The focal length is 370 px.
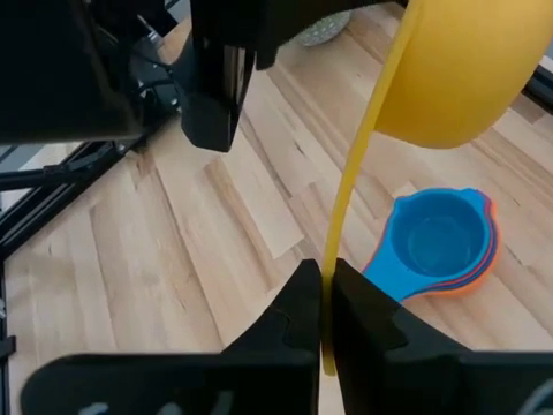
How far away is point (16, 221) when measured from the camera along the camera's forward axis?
0.635 m

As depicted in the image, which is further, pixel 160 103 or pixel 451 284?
pixel 160 103

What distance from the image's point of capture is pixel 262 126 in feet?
1.585

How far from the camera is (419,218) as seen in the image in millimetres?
308

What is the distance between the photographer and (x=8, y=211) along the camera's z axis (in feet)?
2.132

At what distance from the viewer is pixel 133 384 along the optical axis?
35 millimetres

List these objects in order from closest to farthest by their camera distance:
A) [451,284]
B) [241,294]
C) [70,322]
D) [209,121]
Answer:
[209,121]
[451,284]
[241,294]
[70,322]

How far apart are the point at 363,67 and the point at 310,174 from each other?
5.80 inches

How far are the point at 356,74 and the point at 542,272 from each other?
287 mm

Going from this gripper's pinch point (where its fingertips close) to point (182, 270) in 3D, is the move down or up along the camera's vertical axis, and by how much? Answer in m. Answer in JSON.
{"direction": "down", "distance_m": 0.057}

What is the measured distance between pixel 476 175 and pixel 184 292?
1.108 feet

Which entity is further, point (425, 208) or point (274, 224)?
point (274, 224)

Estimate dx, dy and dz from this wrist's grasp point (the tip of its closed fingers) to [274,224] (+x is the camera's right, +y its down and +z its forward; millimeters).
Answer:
(-16, 0, 312)

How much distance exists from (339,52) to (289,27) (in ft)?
1.268

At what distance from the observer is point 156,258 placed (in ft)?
1.592

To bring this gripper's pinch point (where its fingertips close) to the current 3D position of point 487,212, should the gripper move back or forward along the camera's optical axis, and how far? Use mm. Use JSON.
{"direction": "forward", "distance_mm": 161}

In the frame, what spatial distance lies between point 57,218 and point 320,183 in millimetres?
457

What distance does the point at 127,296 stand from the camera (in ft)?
1.590

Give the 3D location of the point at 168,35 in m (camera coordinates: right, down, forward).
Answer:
(-0.184, -0.296, 0.645)

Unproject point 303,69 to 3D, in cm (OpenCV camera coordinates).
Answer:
(3.6, -17.9, 48.4)

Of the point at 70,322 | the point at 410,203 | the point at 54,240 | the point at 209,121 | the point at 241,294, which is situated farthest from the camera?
the point at 54,240

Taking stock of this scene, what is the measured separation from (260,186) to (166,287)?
169mm

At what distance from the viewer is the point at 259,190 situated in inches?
17.59

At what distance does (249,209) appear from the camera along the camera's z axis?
444 millimetres

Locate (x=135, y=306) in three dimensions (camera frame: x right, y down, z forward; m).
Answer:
(-0.176, 0.123, 0.473)

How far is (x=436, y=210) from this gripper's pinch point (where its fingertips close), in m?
0.226

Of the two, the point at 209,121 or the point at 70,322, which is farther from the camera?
the point at 70,322
